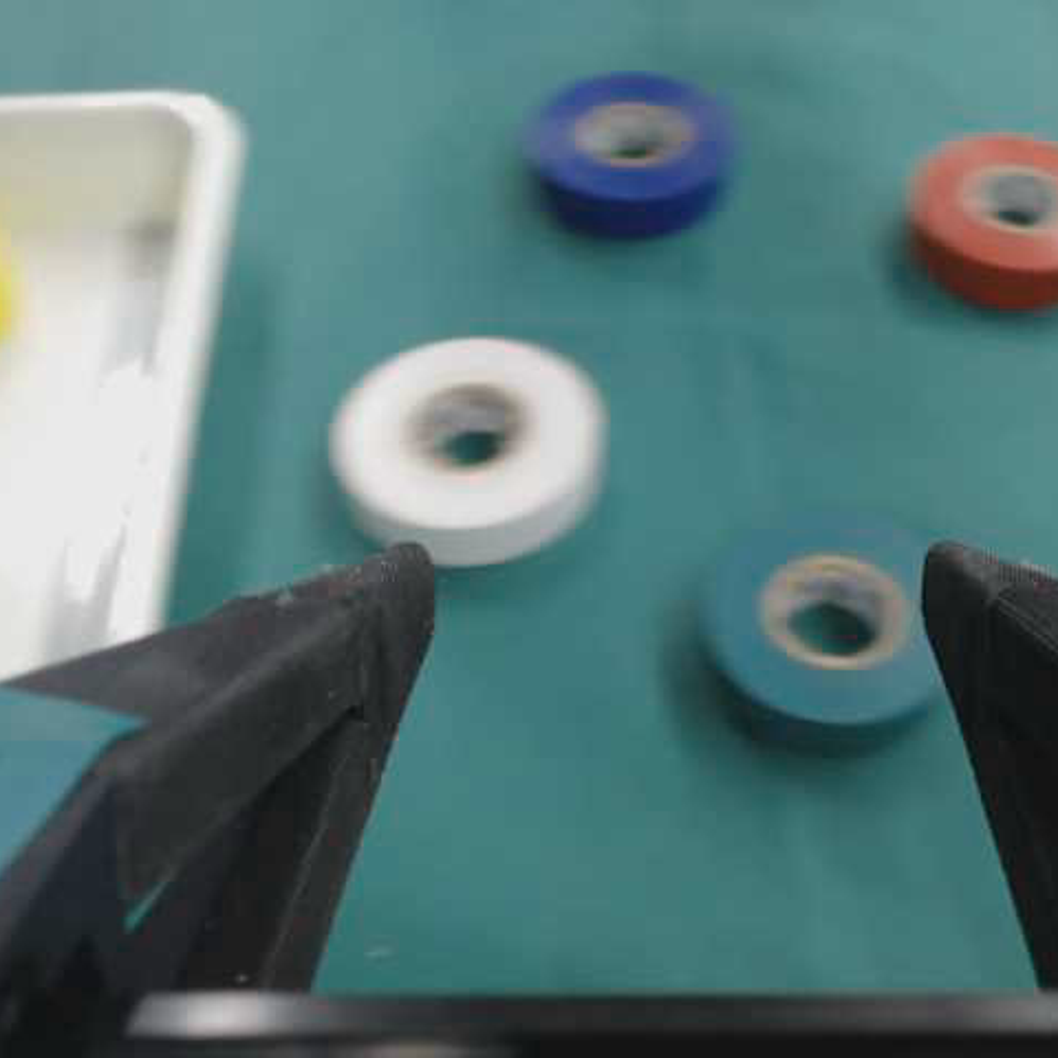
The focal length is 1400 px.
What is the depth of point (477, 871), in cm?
35.3
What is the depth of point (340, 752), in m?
0.141
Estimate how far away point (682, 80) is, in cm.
56.4
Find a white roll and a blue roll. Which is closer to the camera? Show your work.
White roll: pixel (468, 441), depth: about 43.9 cm
Blue roll: pixel (629, 148), depth: about 52.0 cm
Compare the depths: 43.9 < 52.0
Answer: white roll
